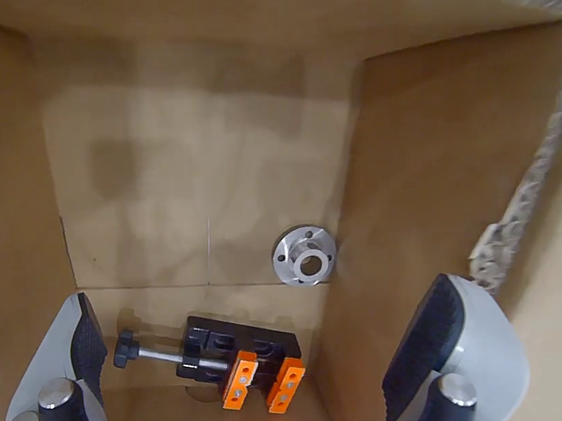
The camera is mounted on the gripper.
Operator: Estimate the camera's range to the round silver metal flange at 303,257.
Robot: 10.2 inches.
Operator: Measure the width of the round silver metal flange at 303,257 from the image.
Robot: 2.0 inches.
